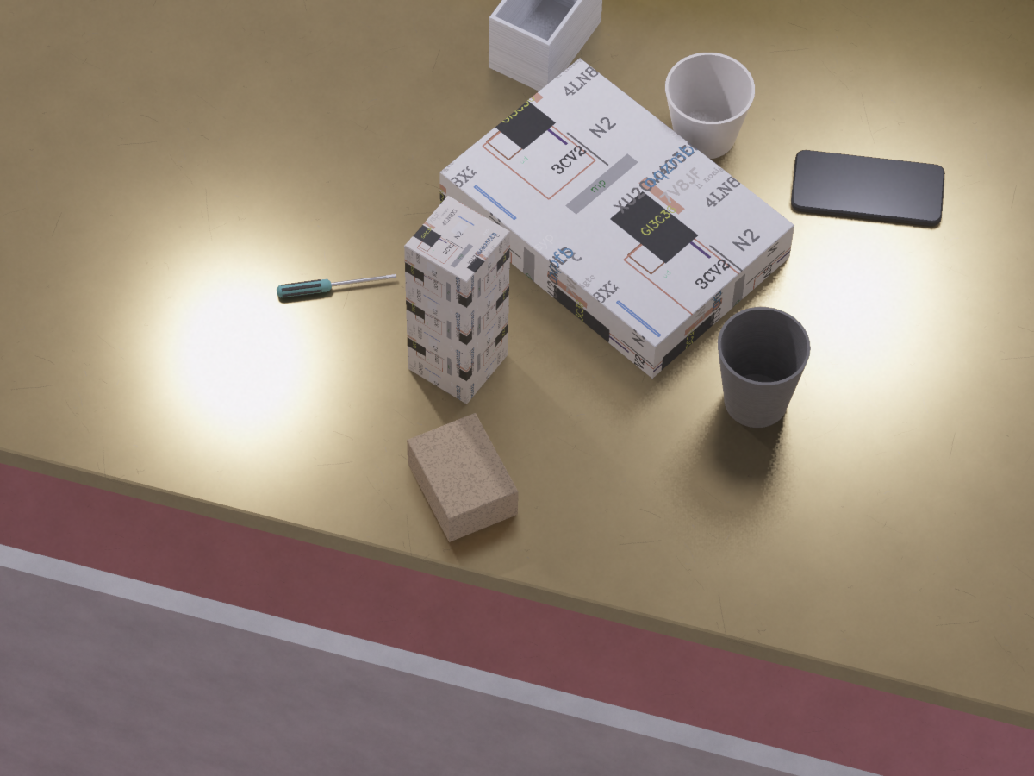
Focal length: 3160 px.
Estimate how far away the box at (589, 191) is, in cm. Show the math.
Actual size ≈ 29.8 cm
Opposite edges: (503, 121), (731, 308)
Apparent size = sqrt((731 - 503)^2 + (308 - 121)^2) = 295 px
Depth = focal length * actual size / apparent size = 3160 * 29.8 / 295 = 319.2 cm
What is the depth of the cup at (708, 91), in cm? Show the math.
Actual size ≈ 9.6 cm
Opposite edges: (687, 141), (724, 55)
Apparent size = sqrt((724 - 687)^2 + (141 - 55)^2) = 94 px
Depth = focal length * actual size / apparent size = 3160 * 9.6 / 94 = 322.7 cm
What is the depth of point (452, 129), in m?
3.214
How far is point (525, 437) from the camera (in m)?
3.023
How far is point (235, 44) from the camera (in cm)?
326.8
